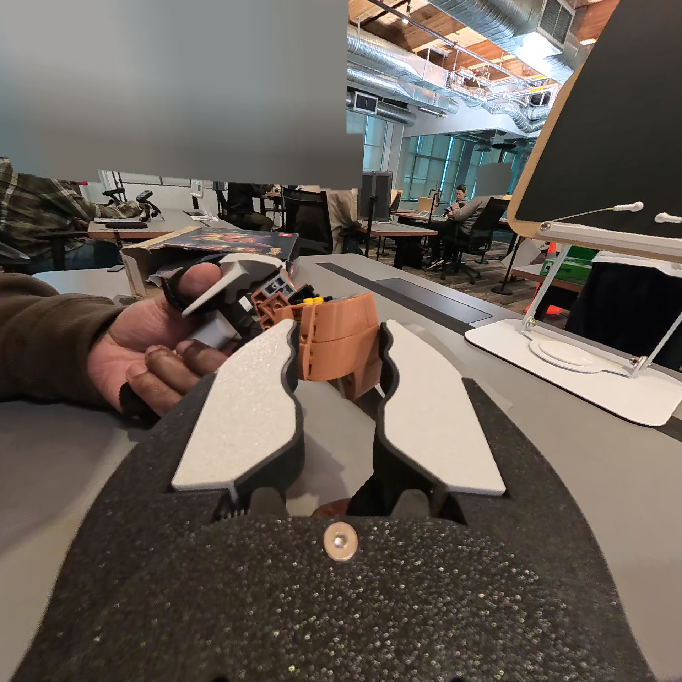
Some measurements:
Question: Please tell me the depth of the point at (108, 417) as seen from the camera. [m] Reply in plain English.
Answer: From the viewpoint of this photo, the point at (108, 417) is 0.24m away.

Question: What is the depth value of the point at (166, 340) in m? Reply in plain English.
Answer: The estimated depth of the point at (166, 340) from the camera is 0.23m.

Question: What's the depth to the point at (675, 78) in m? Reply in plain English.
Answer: The point at (675, 78) is at a depth of 0.33m.

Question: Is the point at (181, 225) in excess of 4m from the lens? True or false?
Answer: false

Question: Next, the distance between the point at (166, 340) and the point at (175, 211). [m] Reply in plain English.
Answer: The direct distance between the point at (166, 340) and the point at (175, 211) works out to 2.65m.

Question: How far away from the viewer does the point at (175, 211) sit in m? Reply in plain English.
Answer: The distance between the lens and the point at (175, 211) is 2.33m.

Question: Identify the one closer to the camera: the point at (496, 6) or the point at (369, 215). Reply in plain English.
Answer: Comparing the point at (496, 6) with the point at (369, 215), the nearer to the camera is the point at (369, 215).

